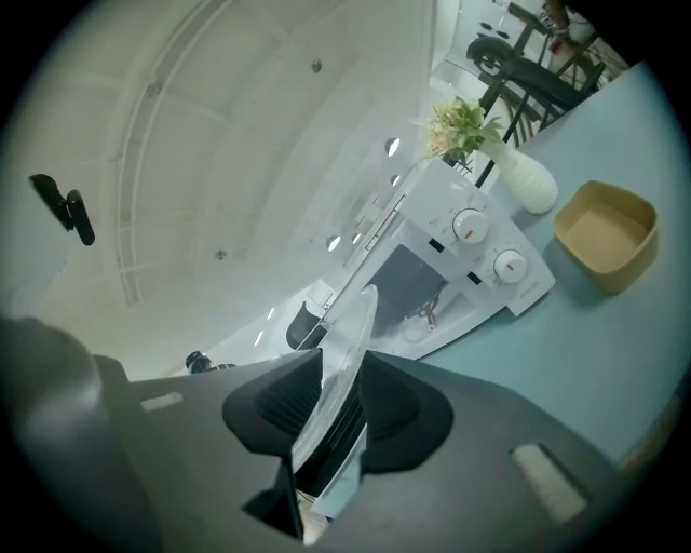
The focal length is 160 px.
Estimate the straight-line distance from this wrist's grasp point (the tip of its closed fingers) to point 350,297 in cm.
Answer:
22.7

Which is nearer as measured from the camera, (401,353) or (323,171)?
(401,353)

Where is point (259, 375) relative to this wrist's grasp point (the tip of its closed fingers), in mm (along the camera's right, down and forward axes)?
(-32, -5, -43)

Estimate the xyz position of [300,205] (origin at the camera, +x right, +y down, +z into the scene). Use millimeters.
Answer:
(-1073, -1632, 3811)

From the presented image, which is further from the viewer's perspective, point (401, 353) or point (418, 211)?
point (401, 353)

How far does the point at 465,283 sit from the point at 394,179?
20.554 feet

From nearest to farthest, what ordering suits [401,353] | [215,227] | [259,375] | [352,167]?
1. [259,375]
2. [401,353]
3. [215,227]
4. [352,167]

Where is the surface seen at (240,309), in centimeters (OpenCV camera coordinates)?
(-269.6, 97.6, 378.5)

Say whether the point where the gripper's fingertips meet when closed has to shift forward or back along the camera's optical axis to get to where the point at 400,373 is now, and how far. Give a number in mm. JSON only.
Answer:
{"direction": "back", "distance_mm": 34}

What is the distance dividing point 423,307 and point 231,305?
4.390m

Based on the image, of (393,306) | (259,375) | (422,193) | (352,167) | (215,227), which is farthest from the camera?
(352,167)

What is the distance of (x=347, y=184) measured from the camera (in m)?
4.484

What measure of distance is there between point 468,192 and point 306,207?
4.298m

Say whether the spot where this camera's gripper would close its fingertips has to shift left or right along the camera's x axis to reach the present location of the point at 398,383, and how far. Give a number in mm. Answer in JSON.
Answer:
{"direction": "right", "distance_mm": 34}

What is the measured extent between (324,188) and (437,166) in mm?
4421

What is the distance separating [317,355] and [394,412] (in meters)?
0.058

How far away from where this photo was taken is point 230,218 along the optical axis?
2.589m

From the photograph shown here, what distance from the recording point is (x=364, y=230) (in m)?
6.223

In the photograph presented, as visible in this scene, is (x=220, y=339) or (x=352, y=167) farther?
(x=352, y=167)

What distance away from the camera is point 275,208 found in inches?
130.61

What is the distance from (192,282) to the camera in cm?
250.0

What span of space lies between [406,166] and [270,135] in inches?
180.65

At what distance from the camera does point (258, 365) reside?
0.243 ft

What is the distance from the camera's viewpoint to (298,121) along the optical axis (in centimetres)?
231.1

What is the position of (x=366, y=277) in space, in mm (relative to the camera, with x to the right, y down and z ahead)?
(40, 9, 293)

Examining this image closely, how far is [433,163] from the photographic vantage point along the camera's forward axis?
0.147m

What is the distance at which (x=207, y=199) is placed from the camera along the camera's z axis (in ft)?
6.641
